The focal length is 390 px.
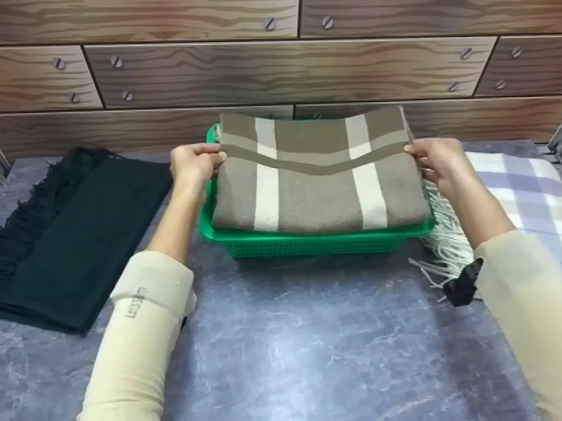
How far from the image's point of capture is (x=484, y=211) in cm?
44.9

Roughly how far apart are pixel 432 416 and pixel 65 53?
771 millimetres

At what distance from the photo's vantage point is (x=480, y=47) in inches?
27.55

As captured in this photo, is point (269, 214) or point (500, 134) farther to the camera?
point (500, 134)

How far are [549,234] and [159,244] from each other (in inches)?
24.52

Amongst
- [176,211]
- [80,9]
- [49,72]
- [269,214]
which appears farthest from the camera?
[49,72]

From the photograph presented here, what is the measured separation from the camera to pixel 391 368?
54.2 cm

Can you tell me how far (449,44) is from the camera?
689 millimetres

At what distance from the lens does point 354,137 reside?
0.616 metres

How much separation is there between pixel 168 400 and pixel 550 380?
0.428 metres

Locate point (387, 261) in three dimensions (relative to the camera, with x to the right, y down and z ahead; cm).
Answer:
(17.7, 8.4, 65.3)

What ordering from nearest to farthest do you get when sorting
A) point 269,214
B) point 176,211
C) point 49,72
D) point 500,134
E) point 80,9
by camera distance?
point 176,211 → point 269,214 → point 80,9 → point 49,72 → point 500,134

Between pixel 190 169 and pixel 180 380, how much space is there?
282 mm

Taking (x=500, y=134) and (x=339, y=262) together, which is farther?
(x=500, y=134)

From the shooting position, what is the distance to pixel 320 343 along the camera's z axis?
0.563 metres

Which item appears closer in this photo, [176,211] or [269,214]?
[176,211]

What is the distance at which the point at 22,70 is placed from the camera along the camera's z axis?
0.660 m

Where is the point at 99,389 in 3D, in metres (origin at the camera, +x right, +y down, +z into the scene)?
(-0.146, 0.145, 0.318)

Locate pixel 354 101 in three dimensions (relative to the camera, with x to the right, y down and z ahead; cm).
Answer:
(14.3, -21.3, 76.8)

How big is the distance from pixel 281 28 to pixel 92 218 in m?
0.451

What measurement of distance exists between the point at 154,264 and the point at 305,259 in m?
0.316

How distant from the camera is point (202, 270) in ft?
2.076

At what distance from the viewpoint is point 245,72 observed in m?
0.705
